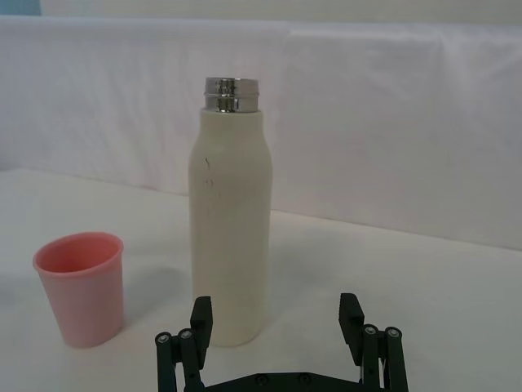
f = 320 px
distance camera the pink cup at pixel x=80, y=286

Its depth is about 25.0 cm.

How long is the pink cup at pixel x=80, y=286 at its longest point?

It's 10.0 cm long.

